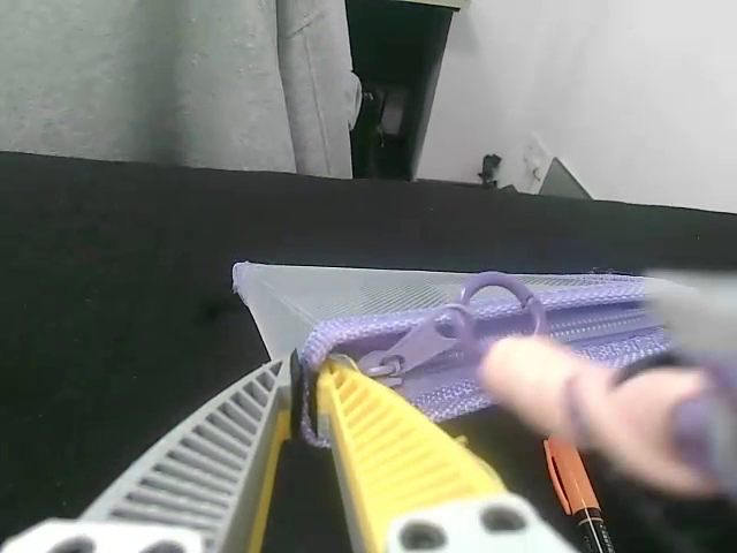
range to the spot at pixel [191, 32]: 0.476 m
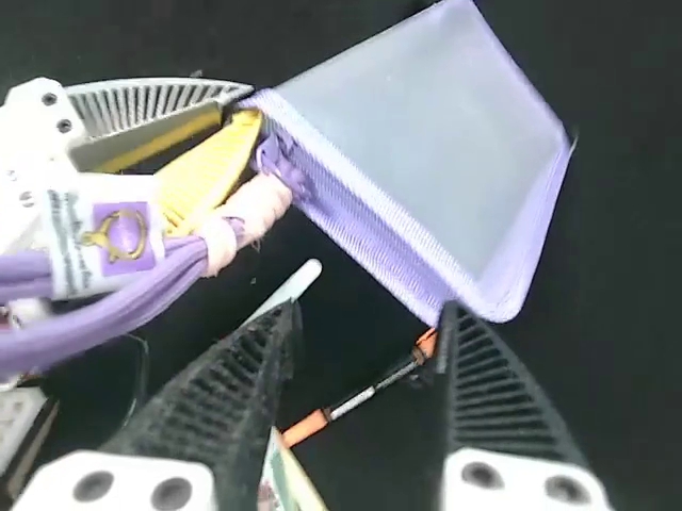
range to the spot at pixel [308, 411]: 0.301 m
